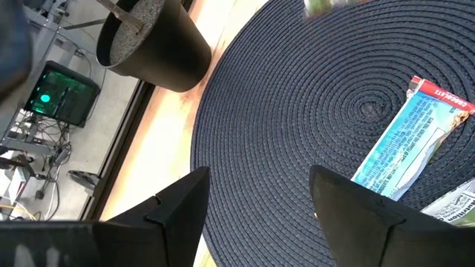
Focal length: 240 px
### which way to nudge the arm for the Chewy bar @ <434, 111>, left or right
I'm going with right.

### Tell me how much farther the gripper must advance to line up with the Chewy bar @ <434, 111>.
56 millimetres in the pointing direction.

